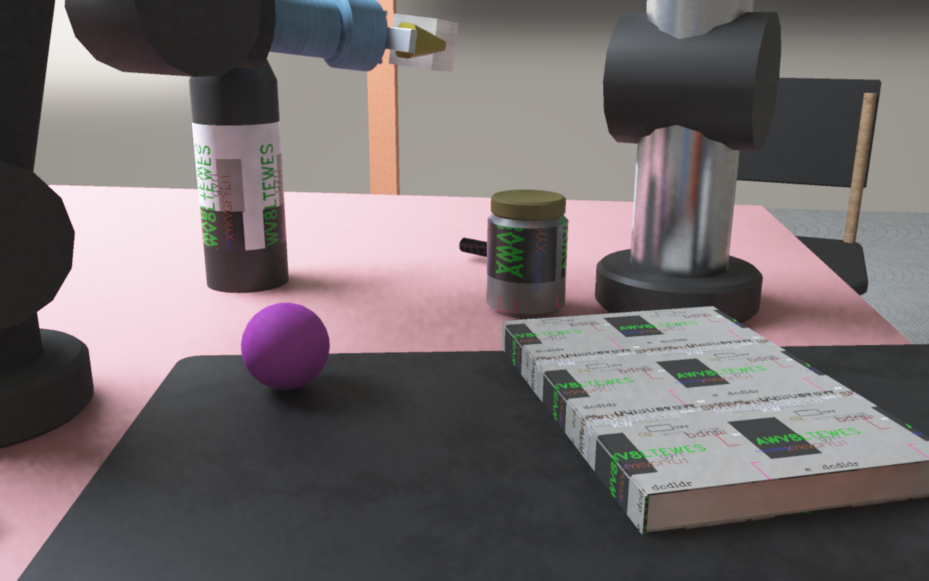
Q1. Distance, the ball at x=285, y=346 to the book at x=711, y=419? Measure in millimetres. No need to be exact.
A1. 256 millimeters

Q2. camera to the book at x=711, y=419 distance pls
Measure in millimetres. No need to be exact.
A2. 460 millimeters

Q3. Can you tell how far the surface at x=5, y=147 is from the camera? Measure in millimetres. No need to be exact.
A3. 464 millimeters

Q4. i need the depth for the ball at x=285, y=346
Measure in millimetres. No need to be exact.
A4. 518 millimeters

